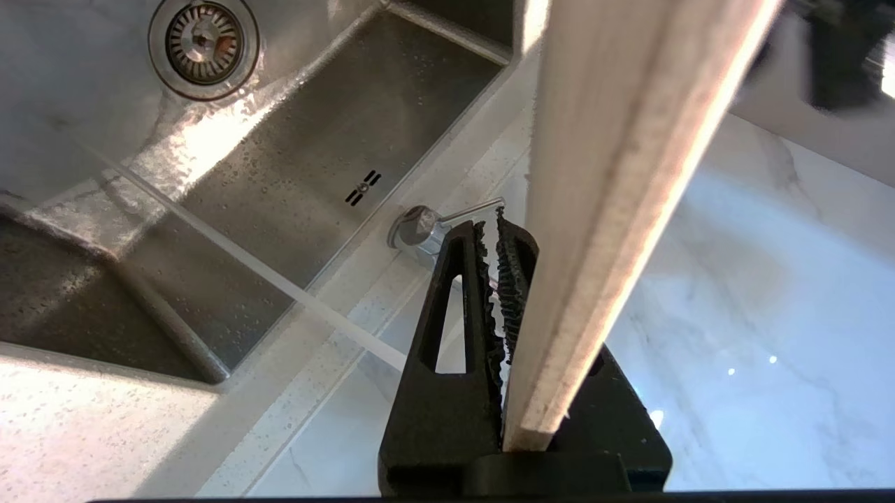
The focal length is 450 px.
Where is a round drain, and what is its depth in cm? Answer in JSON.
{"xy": [203, 32], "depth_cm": 44.8}
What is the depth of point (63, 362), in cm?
27.4
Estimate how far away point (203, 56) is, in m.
0.46
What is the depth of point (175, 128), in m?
0.48
